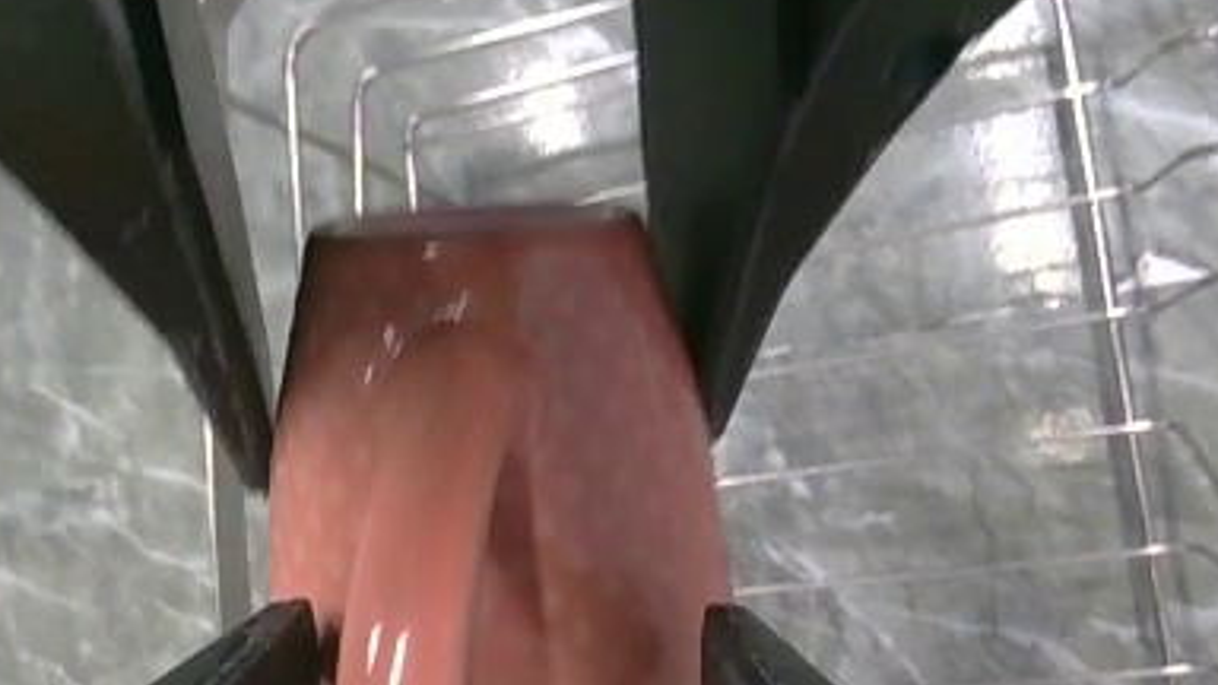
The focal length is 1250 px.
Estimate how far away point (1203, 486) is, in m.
0.328
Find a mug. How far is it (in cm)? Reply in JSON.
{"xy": [499, 540], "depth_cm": 14.2}
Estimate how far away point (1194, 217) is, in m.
0.336
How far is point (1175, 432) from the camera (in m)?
0.332
